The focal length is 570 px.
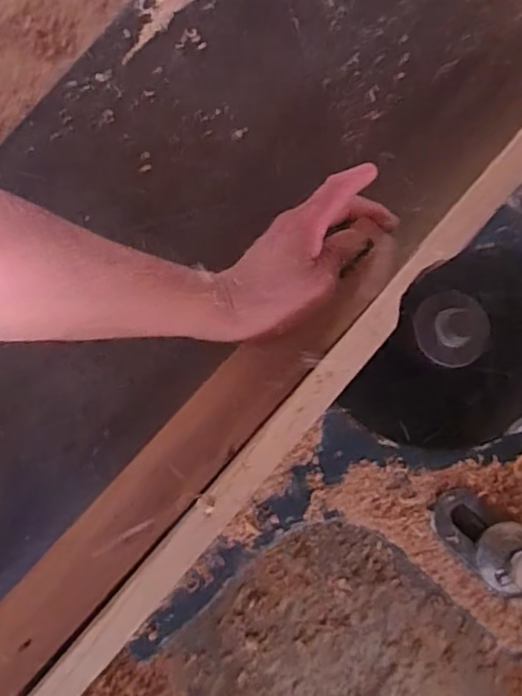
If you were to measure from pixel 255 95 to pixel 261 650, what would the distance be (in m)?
0.456

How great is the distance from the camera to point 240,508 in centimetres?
34.2

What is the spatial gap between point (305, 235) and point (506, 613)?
0.853 ft

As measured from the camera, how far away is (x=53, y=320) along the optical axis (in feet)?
1.127

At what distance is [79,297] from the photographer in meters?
0.341

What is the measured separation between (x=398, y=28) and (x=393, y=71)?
0.045m

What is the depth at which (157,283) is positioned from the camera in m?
0.361

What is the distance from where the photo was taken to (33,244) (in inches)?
12.48

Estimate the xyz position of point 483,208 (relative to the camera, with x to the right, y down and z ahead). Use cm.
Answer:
(14.8, -9.5, 36.9)

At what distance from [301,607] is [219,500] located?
0.167 m

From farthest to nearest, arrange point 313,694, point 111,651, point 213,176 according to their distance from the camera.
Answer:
point 213,176, point 313,694, point 111,651

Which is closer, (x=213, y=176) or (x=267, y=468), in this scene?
(x=267, y=468)

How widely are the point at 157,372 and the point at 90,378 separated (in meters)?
0.055

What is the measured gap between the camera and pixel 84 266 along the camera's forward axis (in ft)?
1.106

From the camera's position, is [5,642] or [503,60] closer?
[5,642]

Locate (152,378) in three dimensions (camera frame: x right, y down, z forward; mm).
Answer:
(-87, 20, 474)

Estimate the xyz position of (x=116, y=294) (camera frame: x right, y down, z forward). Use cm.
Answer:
(-8.8, -3.6, 35.2)

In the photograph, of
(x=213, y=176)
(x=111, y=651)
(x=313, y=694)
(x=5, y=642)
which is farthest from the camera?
(x=213, y=176)

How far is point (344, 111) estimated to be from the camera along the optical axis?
1.629ft

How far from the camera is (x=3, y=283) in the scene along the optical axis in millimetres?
313

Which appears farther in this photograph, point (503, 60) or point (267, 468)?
point (503, 60)

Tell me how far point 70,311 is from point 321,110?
0.297 meters

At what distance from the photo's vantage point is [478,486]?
34.4cm
